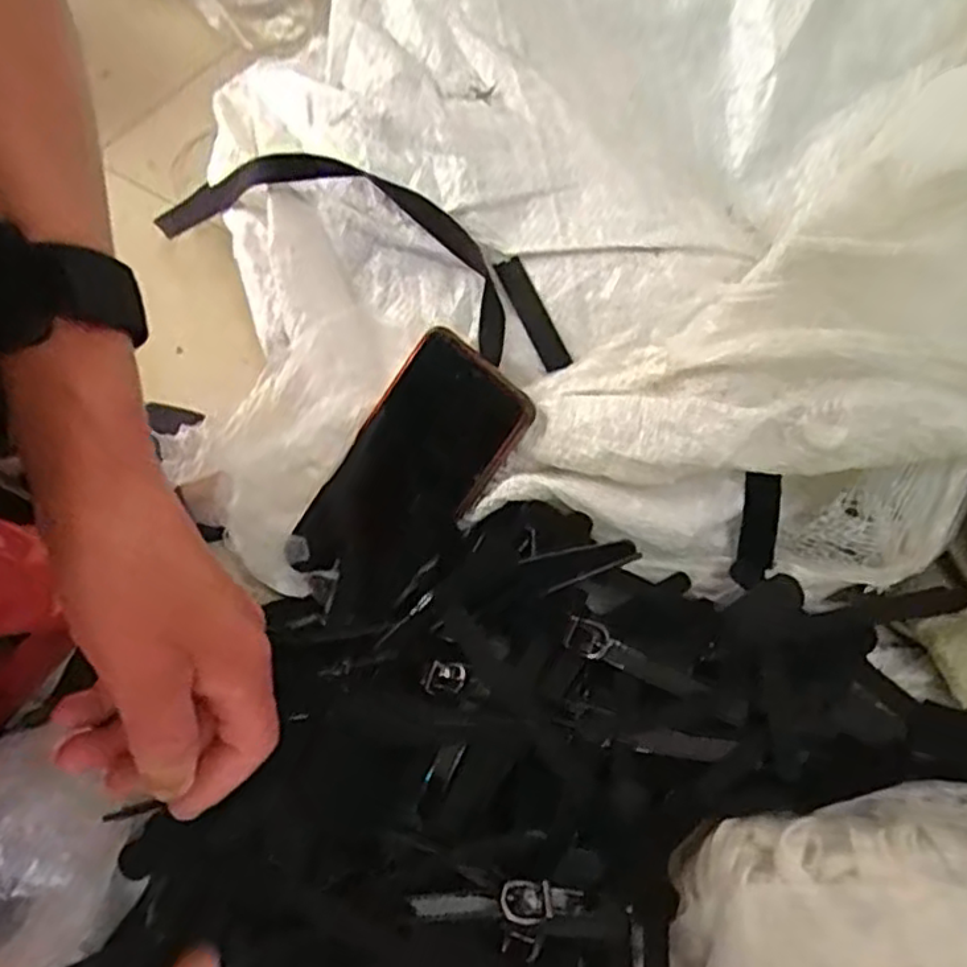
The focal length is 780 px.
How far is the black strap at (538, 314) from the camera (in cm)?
41.7
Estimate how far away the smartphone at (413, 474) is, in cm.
42.7
